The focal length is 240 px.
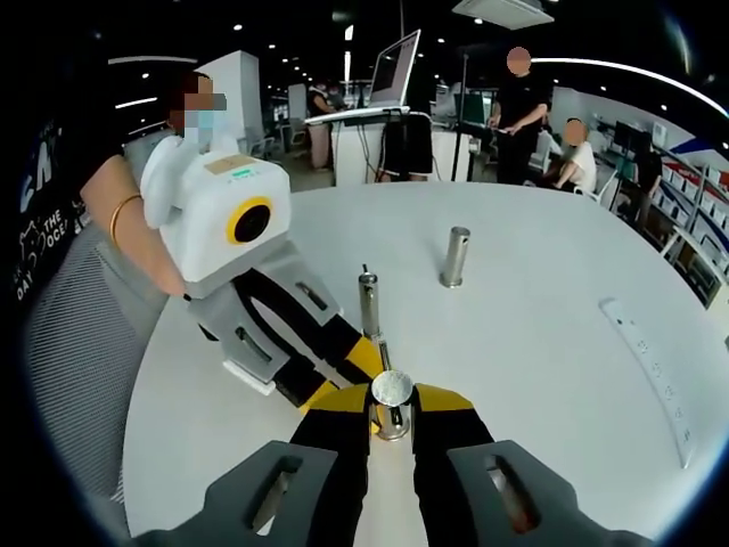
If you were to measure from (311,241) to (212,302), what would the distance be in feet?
0.748

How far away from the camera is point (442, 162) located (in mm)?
1826

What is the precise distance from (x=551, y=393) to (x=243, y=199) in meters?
0.251

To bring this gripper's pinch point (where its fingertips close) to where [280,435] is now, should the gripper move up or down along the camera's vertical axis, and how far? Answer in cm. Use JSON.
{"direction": "down", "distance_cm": 5.0}

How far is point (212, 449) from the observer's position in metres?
0.114

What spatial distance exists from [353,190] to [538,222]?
1.274 feet

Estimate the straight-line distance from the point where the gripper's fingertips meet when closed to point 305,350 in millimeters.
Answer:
95

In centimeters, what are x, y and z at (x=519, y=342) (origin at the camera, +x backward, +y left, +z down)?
(-19.4, -13.2, 6.0)

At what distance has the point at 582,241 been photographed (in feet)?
1.158

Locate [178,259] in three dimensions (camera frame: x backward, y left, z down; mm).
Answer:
(-85, 97, -9)

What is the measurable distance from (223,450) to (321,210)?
0.388 m

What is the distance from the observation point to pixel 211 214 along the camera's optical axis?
0.078 metres

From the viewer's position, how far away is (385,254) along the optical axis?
301 millimetres

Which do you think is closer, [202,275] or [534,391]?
[202,275]

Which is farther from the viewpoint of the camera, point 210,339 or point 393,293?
point 393,293

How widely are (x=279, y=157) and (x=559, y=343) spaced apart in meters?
5.051

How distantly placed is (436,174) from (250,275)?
2070 millimetres

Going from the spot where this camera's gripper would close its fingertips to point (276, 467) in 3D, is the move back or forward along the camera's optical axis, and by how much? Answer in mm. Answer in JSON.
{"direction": "back", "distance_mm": 81}

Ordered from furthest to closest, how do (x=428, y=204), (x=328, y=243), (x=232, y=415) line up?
1. (x=428, y=204)
2. (x=328, y=243)
3. (x=232, y=415)

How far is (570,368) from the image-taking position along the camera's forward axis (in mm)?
164

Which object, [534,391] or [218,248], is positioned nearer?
[218,248]

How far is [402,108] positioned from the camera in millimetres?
485

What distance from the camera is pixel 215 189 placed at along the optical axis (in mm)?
76

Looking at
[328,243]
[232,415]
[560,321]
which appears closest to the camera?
[232,415]

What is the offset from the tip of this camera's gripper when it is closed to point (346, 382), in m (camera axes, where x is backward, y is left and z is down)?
(-0.045, 0.029, 0.017)

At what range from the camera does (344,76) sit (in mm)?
3524

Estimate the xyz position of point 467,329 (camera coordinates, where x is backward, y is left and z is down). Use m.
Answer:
(-0.210, -0.081, 0.047)
